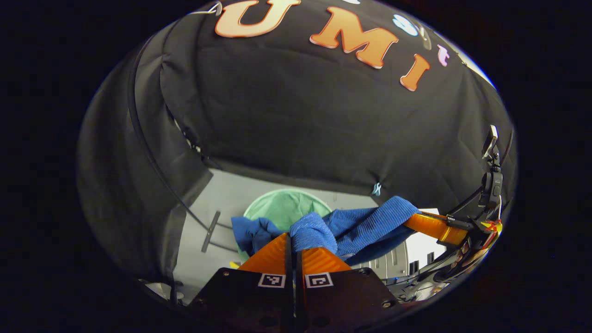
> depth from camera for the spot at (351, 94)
Its depth is about 58.4 centimetres.
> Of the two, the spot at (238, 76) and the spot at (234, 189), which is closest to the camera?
That would be the spot at (238, 76).
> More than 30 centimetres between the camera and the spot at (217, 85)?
yep
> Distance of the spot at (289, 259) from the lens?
I'd estimate 9.1 centimetres.
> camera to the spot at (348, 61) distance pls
43.5 centimetres or so.
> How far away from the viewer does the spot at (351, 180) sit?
The depth is 113.8 centimetres.
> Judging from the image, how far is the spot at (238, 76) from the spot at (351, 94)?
roughly 52.6 centimetres
